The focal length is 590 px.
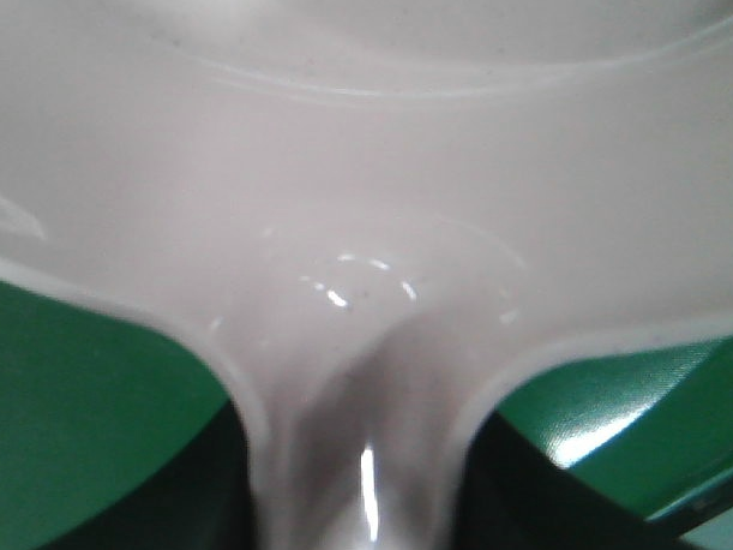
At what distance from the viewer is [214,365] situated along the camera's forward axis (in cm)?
15.0

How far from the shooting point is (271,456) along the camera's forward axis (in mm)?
95

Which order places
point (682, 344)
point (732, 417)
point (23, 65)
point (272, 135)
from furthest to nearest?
1. point (732, 417)
2. point (682, 344)
3. point (272, 135)
4. point (23, 65)

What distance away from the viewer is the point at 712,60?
114 millimetres

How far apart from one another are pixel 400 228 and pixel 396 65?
0.108ft

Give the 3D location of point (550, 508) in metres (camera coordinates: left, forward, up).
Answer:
(-0.021, 0.070, -0.027)

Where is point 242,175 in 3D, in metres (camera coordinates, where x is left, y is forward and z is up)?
(0.027, 0.126, 0.021)

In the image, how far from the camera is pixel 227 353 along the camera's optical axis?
132mm

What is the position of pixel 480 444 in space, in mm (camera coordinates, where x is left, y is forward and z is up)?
(-17, 89, -25)

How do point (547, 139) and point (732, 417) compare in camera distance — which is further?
point (732, 417)

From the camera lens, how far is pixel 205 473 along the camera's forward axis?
0.078 meters

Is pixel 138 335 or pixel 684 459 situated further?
pixel 684 459

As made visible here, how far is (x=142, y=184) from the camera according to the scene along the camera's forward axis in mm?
115

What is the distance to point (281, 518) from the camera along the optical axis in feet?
0.310

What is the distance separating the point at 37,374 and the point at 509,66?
20.0 centimetres

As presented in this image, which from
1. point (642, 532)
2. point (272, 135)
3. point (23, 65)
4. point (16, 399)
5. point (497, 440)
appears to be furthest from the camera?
point (16, 399)

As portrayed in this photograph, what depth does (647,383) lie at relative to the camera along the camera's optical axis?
7.55 inches

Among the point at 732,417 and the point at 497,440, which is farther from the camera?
the point at 732,417

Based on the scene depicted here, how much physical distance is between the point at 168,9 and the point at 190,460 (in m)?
0.083

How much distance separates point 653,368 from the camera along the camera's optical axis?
188 millimetres

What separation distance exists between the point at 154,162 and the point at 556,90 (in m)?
0.082

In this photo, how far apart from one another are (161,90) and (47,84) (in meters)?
0.021

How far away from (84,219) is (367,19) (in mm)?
67
